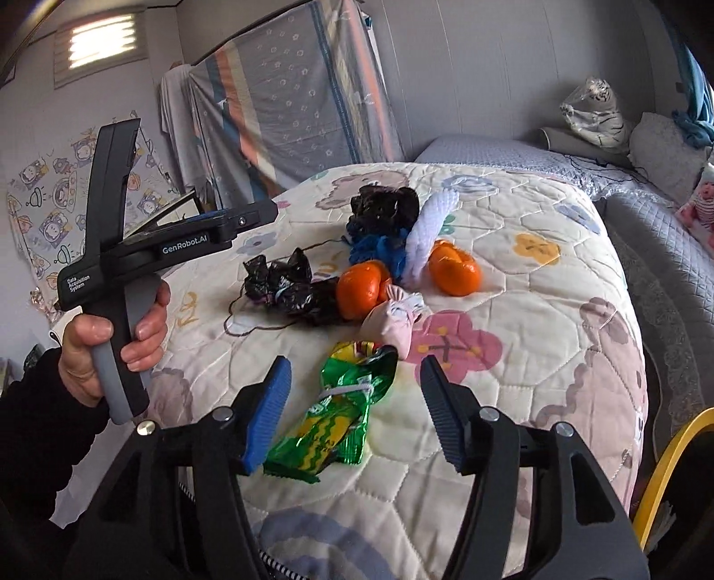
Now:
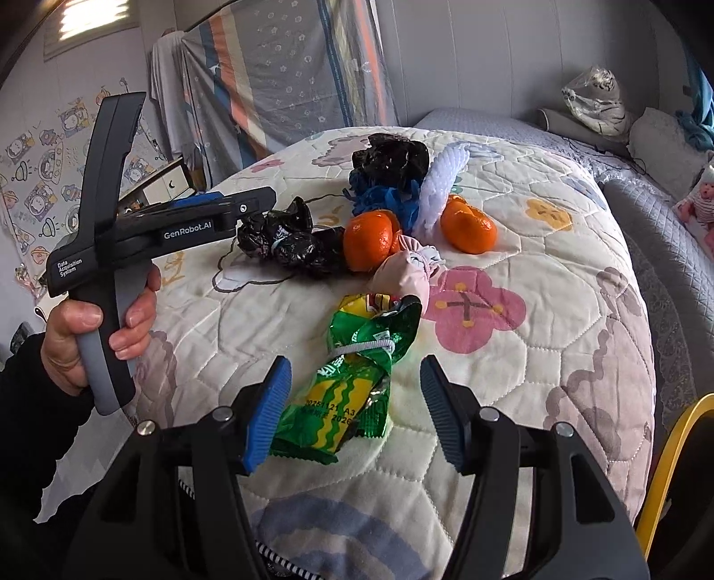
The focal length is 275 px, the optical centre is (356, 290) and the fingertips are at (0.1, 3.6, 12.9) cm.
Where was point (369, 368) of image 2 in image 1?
[350, 408]
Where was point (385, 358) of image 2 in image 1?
[363, 400]
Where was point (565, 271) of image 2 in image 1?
[547, 308]
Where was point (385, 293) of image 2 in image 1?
[370, 341]
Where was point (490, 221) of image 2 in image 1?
[474, 264]
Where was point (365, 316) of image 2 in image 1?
[352, 362]
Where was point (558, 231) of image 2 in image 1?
[544, 266]
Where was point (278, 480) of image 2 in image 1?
[275, 496]
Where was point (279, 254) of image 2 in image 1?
[281, 304]
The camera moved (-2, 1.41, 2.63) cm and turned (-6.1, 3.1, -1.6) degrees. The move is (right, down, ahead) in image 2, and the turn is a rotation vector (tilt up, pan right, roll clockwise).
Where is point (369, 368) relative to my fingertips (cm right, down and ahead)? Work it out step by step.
Same point in image 1: (350, 408)
Lens distortion: small
Without the rotation = (350, 408) rotated by (6.1, -3.1, 1.6) degrees = (333, 375)
Shift in x = 333 - 369 = -36 px
Pixels from centre = 333 - 356 = -23 px
Depth = (focal length * move right - pixels from centre * move ahead) / shift = (275 * (-2) - (-23) * 2.63) / (-36) = (-550 - (-60.49)) / (-36) = -489.51 / (-36) = 13.6 cm
Right of the camera = (x - centre x) * depth / focal length = (369 - 356) * 13.6 / 275 = 0.6 cm
Down from the camera = (y - centre y) * depth / focal length = (368 - 290) * 13.6 / 275 = 3.9 cm
Offset = (right, down, depth) - fingertips = (0.6, 3.9, 13.6) - (0.1, 3.6, 12.9) = (0.5, 0.3, 0.7) cm
Would closing now pinch that exact spot? maybe
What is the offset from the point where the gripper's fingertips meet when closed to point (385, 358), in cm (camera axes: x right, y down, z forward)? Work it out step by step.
Same point in image 1: (363, 400)
Lens distortion: small
Without the rotation = (363, 400) rotated by (6.1, -3.1, 1.6) degrees = (346, 367)
Shift in x = 346 - 385 = -39 px
Pixels from centre = 346 - 356 = -10 px
Depth = (focal length * move right - pixels from centre * move ahead) / shift = (275 * (-2) - (-10) * 2.63) / (-39) = (-550 - (-26.3)) / (-39) = -523.7 / (-39) = 13.4 cm
Right of the camera = (x - centre x) * depth / focal length = (385 - 356) * 13.4 / 275 = 1.4 cm
Down from the camera = (y - centre y) * depth / focal length = (358 - 290) * 13.4 / 275 = 3.3 cm
Offset = (right, down, depth) - fingertips = (1.4, 3.3, 13.4) - (0.1, 3.6, 12.9) = (1.3, -0.3, 0.5) cm
Would closing now pinch that exact spot? maybe
